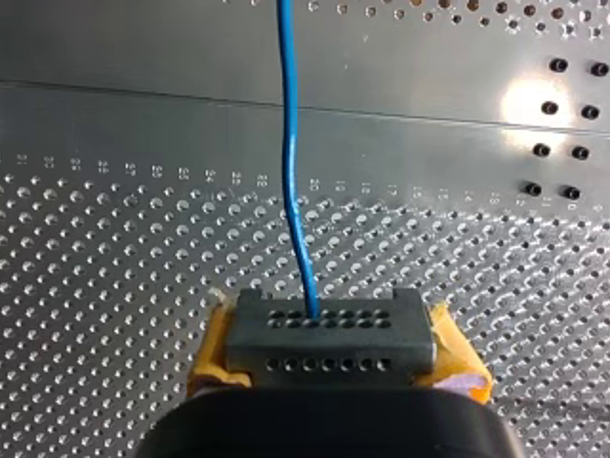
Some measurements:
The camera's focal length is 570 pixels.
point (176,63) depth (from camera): 16 in.
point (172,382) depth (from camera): 19 in.
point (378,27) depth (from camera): 16 in.
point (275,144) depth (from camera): 17 in.
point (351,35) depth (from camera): 16 in.
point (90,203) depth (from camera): 18 in.
